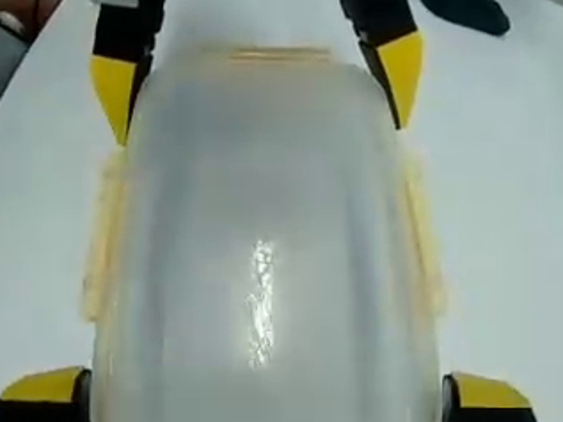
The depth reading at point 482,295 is 19.3 cm.
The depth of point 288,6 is 30.2 cm.
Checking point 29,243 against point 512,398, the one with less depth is point 512,398.
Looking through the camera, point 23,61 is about 25.5 cm away.
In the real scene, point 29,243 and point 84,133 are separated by 8.3 cm, point to point.
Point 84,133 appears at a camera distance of 22.2 cm.
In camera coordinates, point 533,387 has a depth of 16.8 cm.
